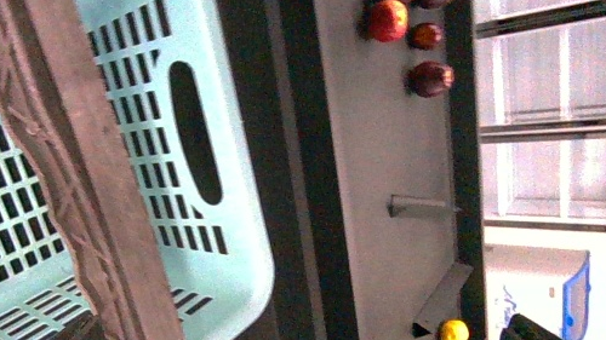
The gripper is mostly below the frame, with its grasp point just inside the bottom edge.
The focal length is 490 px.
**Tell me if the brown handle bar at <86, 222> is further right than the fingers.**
Nope.

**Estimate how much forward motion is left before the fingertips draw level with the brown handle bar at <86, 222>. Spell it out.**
Five centimetres.

